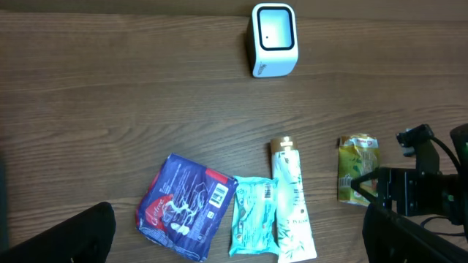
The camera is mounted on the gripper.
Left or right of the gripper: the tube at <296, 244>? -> right
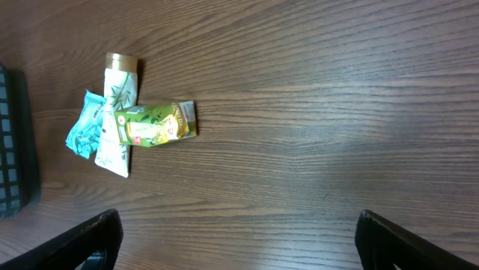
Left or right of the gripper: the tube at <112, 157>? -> left
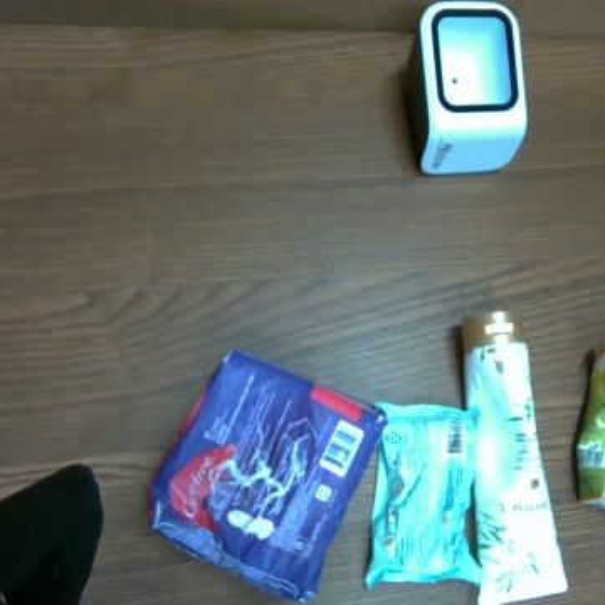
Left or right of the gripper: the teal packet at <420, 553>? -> right
